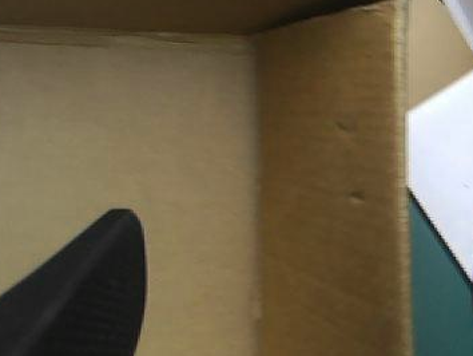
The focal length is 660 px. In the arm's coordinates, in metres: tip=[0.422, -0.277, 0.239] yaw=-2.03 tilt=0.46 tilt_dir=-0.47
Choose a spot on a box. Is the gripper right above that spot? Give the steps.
Box: pixel (72, 127)
Where the gripper would land: (297, 197)
Offset right in the image: about -0.097 m
Offset up in the image: about 0.027 m
Image right, in the arm's axes = (cos(yaw), sin(yaw)) = (cos(-2.03), sin(-2.03)) = (-0.443, -0.896)
Image up, in the arm's axes = (-sin(yaw), cos(yaw)) = (0.896, -0.443)
Move = offset right * image right + offset up * image up = -0.097 * (-0.443, -0.896) + 0.027 * (0.896, -0.443) = (0.067, 0.075) m
Goal = tip + move = (0.422, -0.277) + (0.067, 0.075) = (0.489, -0.202) m
Length of the move = sqrt(0.067^2 + 0.075^2) = 0.101 m
Lined up (within 0.02 m)? 0.101 >= 0.02, so no
